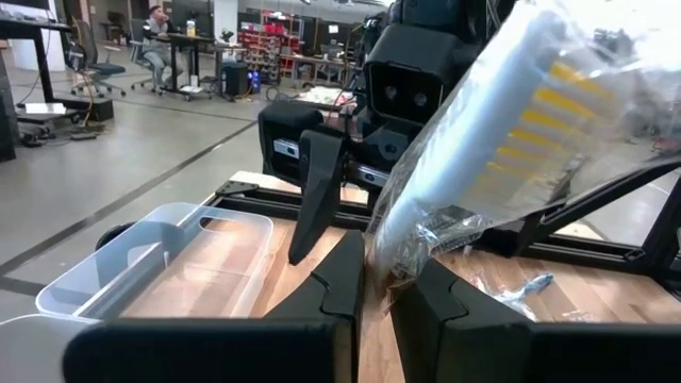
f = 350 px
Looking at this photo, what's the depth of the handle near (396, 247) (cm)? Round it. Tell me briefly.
About 8 centimetres.
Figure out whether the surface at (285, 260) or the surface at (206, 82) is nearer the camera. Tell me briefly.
the surface at (285, 260)
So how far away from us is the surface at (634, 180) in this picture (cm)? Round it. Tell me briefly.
51 centimetres or so.
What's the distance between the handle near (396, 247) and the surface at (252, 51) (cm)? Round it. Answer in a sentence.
It comes to 585 centimetres.
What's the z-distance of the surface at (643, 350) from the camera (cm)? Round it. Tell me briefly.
Approximately 4 centimetres.
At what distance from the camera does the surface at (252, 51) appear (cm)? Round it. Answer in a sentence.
Its depth is about 531 centimetres.
